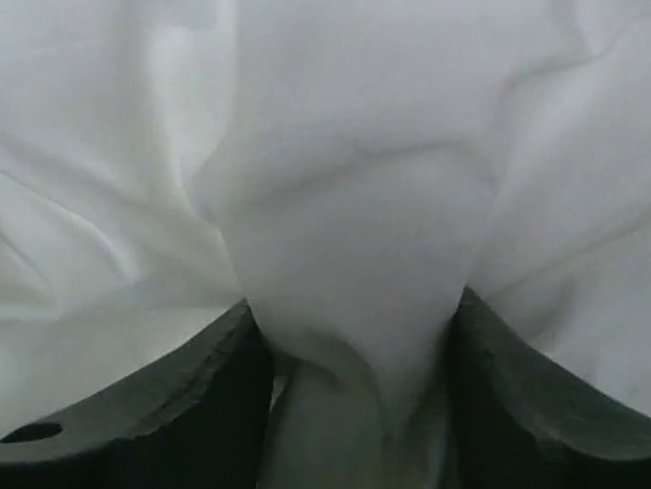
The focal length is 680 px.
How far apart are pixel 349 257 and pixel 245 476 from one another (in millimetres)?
42

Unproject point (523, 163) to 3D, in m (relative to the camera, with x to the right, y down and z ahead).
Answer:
(0.041, -0.017, 0.138)

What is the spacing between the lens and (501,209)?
13.8 cm

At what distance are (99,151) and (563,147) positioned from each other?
0.311 ft

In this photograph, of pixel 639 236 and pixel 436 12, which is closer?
pixel 436 12

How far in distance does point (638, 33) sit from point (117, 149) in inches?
4.39

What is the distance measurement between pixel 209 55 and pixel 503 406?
87 mm

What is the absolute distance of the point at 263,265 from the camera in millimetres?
129

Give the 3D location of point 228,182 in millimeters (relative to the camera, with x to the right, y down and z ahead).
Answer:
(-18, -12, 130)

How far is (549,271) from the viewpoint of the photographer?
0.143 metres

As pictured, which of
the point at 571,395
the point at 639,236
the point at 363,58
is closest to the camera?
the point at 571,395

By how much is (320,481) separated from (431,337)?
0.111ft

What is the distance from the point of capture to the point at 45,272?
141 mm

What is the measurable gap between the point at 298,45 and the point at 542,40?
0.048 meters

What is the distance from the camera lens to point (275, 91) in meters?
0.126

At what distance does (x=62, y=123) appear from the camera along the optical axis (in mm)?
134

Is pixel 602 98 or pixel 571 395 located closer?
pixel 571 395

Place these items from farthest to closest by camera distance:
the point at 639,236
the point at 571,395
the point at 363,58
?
the point at 639,236 > the point at 363,58 > the point at 571,395

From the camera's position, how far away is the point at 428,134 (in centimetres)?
12.6

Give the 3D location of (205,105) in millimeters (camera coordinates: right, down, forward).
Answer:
(-23, -27, 134)

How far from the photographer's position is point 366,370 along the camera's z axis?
0.128m

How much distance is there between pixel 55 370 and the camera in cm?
13.8

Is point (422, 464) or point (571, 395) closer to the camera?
point (571, 395)
